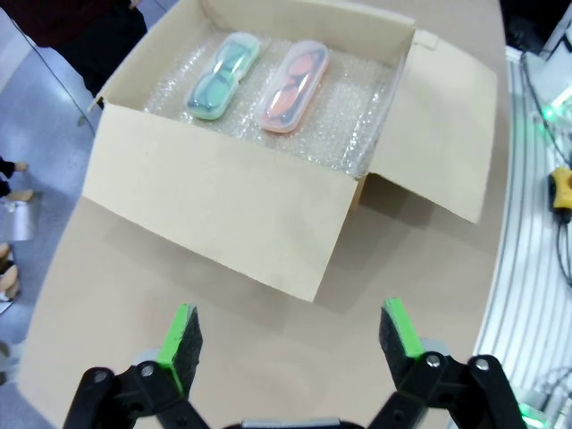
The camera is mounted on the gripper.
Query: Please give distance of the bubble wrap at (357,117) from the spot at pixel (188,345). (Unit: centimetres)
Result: About 38.4 centimetres.
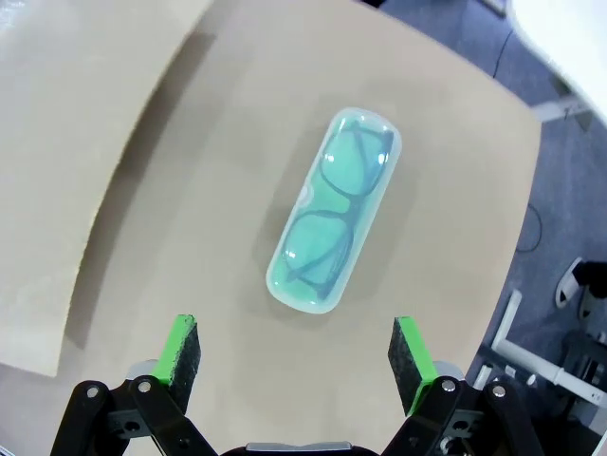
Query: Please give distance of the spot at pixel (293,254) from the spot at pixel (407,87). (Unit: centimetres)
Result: About 18.1 centimetres.
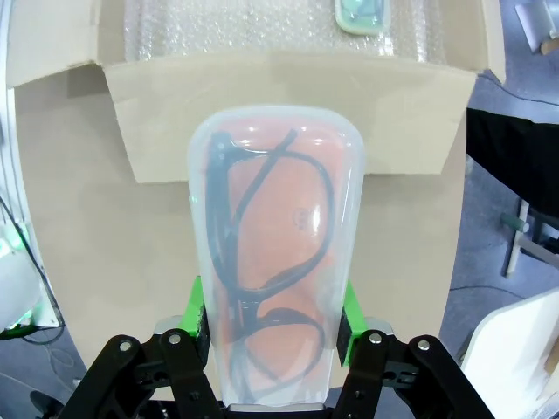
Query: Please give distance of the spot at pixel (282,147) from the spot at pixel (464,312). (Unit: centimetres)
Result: About 188.6 centimetres.
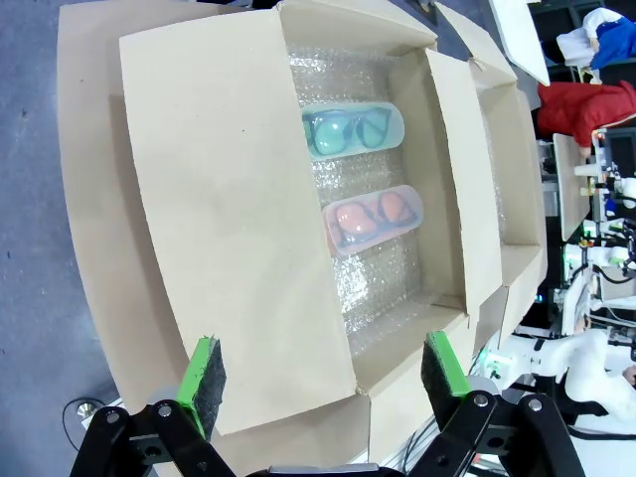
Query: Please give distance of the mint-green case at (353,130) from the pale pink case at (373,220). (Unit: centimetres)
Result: About 10.2 centimetres.
